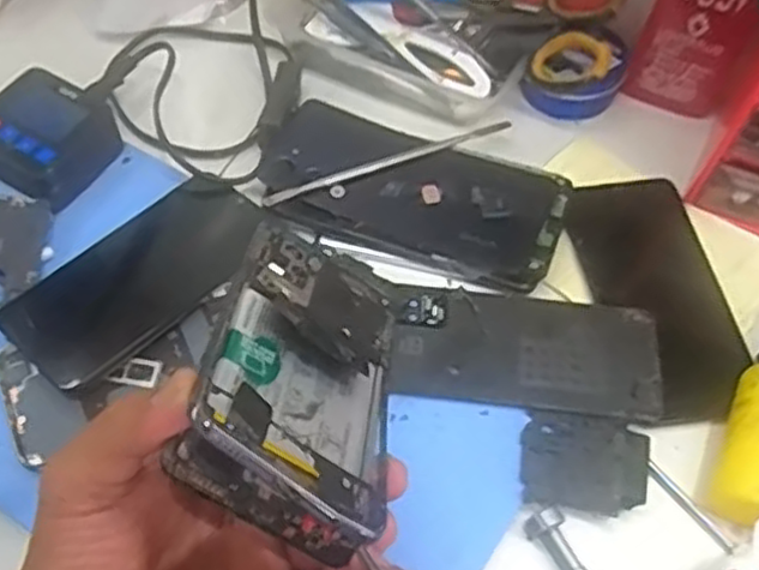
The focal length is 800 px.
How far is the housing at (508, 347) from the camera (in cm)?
43.3
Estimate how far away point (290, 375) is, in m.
0.294
